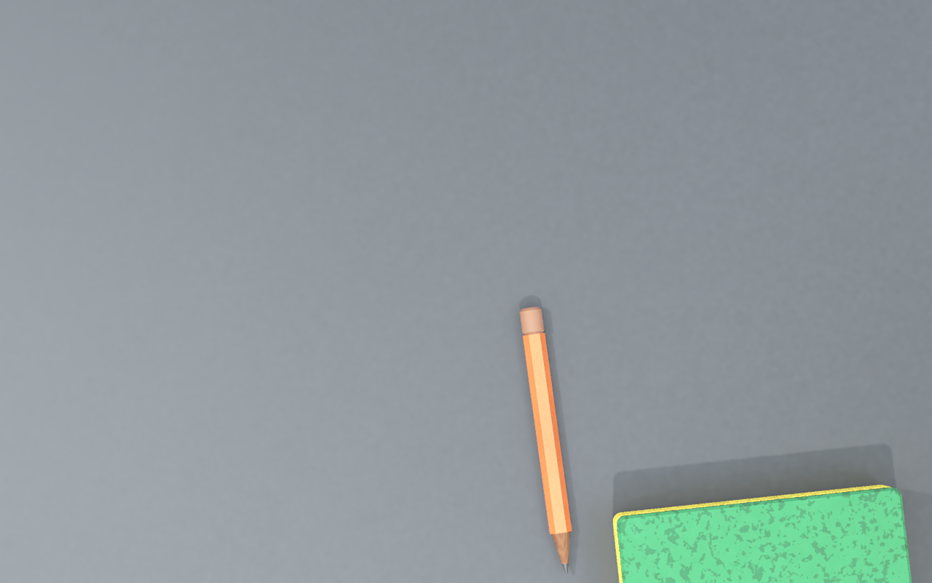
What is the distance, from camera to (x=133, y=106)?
765 mm

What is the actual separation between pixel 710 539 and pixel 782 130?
15.6cm

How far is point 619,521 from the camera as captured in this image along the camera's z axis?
0.73 m

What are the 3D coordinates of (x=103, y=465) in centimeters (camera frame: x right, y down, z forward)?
(-13.5, 6.5, 75.9)

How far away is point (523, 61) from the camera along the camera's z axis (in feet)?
2.51

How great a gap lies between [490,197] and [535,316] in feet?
0.16

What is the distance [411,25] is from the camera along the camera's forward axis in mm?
767

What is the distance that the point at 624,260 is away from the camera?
2.501ft

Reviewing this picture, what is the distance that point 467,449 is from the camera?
759mm

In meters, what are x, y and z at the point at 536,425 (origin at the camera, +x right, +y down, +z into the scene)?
(0.026, 0.049, 0.755)

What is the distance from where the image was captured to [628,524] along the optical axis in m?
0.73

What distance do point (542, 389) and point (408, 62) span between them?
13.3 cm

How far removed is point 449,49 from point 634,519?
0.617 ft

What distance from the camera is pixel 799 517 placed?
0.73 metres
